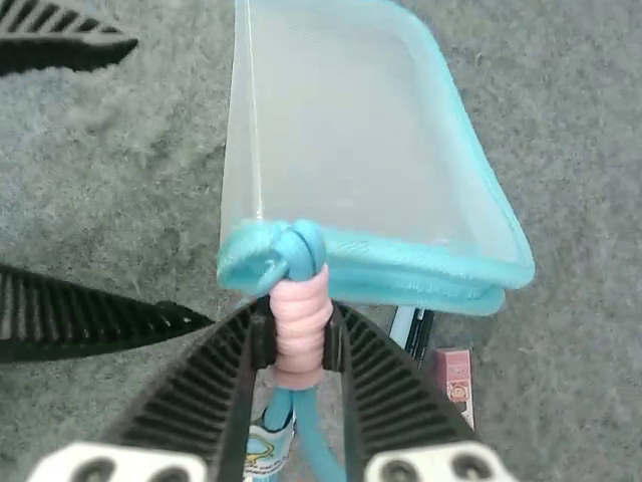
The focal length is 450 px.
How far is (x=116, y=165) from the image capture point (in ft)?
0.865

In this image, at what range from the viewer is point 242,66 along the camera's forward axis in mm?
269

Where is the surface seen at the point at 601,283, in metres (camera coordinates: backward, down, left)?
(-0.316, 0.029, -0.189)

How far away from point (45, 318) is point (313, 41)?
9.03 inches

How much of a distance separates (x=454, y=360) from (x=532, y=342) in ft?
0.210

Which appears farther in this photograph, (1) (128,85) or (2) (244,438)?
(1) (128,85)

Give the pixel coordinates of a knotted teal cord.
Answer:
(301, 255)

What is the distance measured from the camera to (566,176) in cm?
31.7

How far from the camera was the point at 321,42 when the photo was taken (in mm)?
284

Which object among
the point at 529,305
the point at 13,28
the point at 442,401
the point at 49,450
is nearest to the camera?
the point at 442,401

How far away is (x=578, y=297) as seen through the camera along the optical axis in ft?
1.025

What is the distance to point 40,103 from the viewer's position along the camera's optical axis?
25.8 centimetres

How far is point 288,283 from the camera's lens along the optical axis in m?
0.120

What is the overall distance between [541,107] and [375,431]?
0.300 m

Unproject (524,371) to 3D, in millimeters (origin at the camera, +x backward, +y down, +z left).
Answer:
(-301, 86, -128)

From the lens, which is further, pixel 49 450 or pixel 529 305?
pixel 529 305

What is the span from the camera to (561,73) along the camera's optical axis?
1.058 feet

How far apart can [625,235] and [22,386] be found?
15.54 inches
